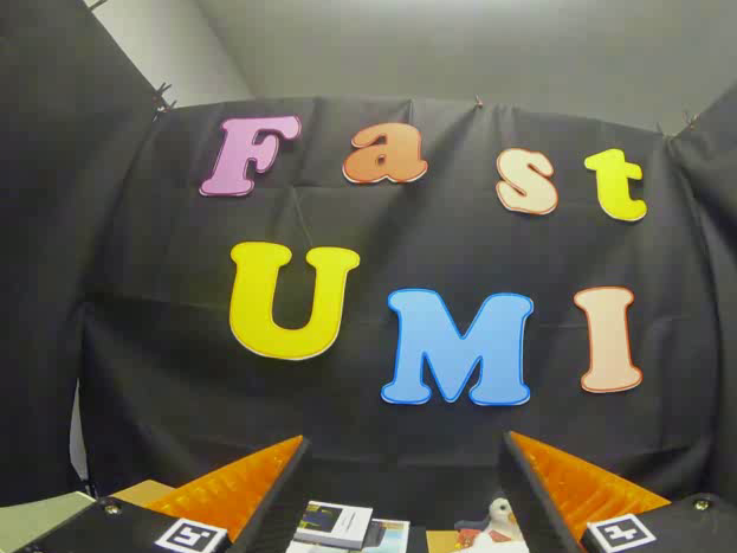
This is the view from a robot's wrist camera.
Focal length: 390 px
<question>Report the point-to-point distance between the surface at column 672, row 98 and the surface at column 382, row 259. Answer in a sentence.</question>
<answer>The surface at column 672, row 98 and the surface at column 382, row 259 are 238.6 centimeters apart.</answer>
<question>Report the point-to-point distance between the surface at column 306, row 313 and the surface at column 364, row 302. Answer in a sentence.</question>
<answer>The surface at column 306, row 313 and the surface at column 364, row 302 are 14.3 centimeters apart.</answer>
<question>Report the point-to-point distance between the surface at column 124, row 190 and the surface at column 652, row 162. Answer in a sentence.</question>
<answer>The surface at column 124, row 190 and the surface at column 652, row 162 are 171.1 centimeters apart.</answer>
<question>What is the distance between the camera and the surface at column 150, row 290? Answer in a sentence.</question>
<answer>The estimated depth of the surface at column 150, row 290 from the camera is 97.1 centimeters.</answer>
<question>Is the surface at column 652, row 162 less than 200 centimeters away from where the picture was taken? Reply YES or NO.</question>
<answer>YES</answer>
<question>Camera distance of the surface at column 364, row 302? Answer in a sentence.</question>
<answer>From the viewpoint of this photo, the surface at column 364, row 302 is 92.4 centimeters away.</answer>
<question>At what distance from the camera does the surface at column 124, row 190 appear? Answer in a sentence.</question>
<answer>The range from the camera to the surface at column 124, row 190 is 107.2 centimeters.</answer>
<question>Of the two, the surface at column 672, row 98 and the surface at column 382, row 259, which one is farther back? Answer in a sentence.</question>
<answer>In terms of distance to the camera, between the surface at column 672, row 98 and the surface at column 382, row 259 the larger belongs to the surface at column 672, row 98.</answer>
